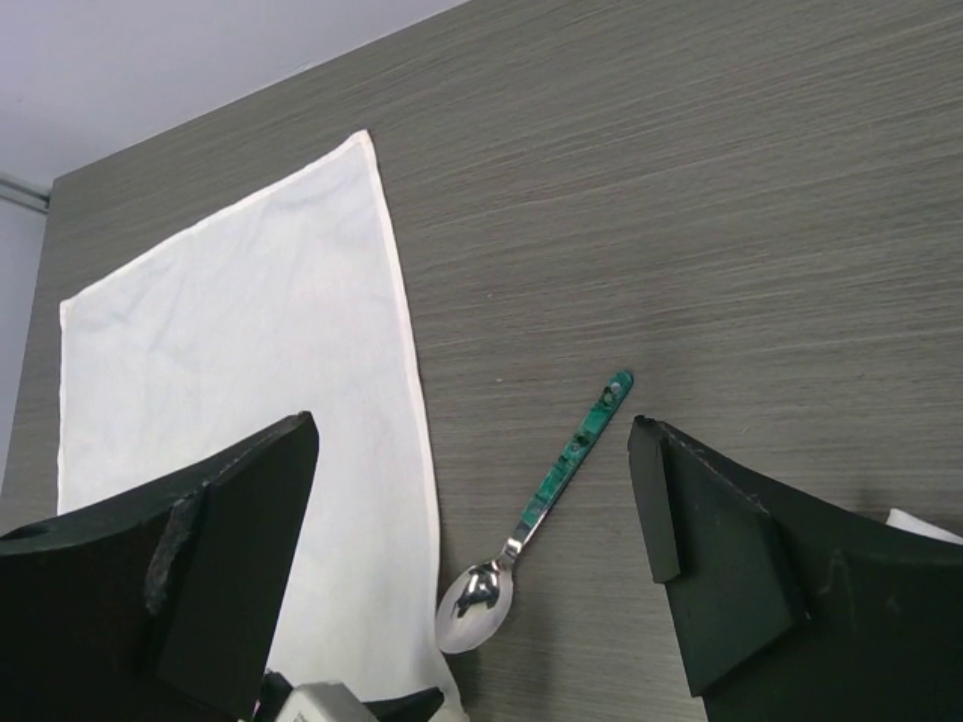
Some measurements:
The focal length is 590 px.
The left/right gap between the gripper fingers and the napkin @ x=265, y=315 measures 20.0 cm left.
From the fingertips, the distance to the spoon comes to 25.6 cm.
In the pointing direction, the distance still to close between the jaws and the napkin @ x=265, y=315 is 29.6 cm.
